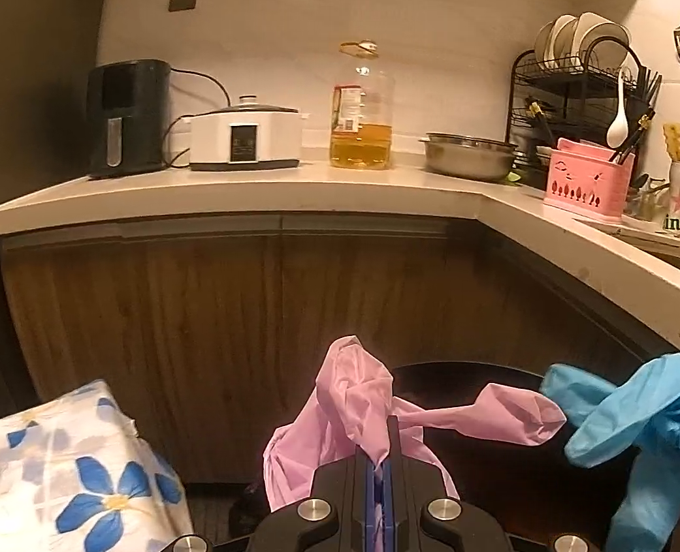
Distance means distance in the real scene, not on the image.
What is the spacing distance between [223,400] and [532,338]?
60.3 cm

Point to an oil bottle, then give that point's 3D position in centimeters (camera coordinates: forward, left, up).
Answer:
[359, 115], at (93.5, -4.1, 39.6)

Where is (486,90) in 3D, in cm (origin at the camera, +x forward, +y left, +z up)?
(115.3, -45.2, 61.8)

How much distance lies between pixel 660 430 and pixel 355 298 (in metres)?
0.646

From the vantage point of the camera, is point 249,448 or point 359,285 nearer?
point 359,285

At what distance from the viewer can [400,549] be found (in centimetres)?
6.4

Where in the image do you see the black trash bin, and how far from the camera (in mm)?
[446,373], 293 mm

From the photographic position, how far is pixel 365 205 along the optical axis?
2.187ft

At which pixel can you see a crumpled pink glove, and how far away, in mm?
[354, 408], 109 mm

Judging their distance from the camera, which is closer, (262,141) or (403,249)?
(403,249)

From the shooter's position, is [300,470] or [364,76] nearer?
[300,470]

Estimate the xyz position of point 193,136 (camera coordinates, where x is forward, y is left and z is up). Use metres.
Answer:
(0.871, 0.345, 0.335)

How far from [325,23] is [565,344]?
108.9 centimetres

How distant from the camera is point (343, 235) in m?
0.700

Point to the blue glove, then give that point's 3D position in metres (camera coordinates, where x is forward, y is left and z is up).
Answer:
(654, 421), at (0.099, -0.106, -0.046)

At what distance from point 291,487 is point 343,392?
40 millimetres

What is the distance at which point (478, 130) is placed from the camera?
1198 millimetres

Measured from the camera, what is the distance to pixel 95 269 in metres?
0.661

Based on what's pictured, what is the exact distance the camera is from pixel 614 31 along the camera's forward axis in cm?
72.0

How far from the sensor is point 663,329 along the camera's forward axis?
0.867 feet

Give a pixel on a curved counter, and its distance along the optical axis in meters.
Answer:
(674,323), 0.252 meters

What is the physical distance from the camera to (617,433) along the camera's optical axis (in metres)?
0.093
